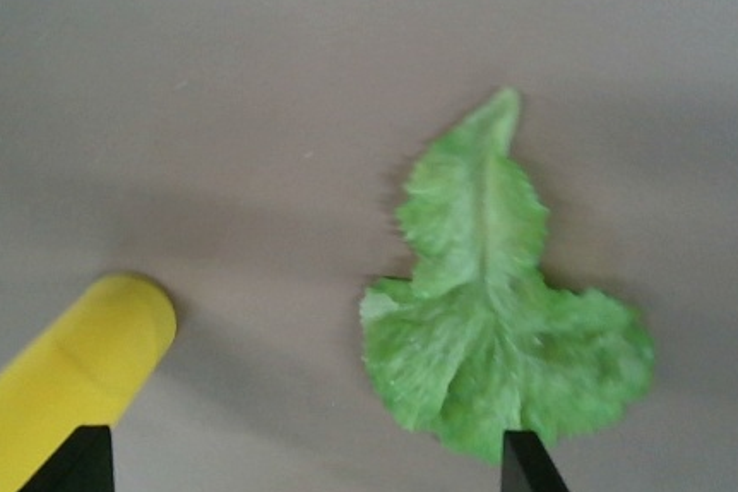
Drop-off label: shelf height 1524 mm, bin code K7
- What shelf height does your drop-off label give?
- 1524 mm
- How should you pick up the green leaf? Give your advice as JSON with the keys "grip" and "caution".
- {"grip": "pinch gently across the narrow part or the central rib", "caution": "avoid squeezing hard or dragging the thin ruffled edges, which could tear or bend"}
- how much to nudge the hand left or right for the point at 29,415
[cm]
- 9.8 centimetres to the left
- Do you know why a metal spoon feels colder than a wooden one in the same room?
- Metal conducts heat away from the skin faster than wood does, so it feels colder at the same temperature.
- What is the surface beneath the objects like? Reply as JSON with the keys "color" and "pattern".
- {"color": "greyish brown", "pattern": "plain"}
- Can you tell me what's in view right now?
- I can see a ruffled green leaf that looks like lettuce, a smooth yellow object with a rounded end partly in view, and the dark tips of my gripper at the bottom edge.
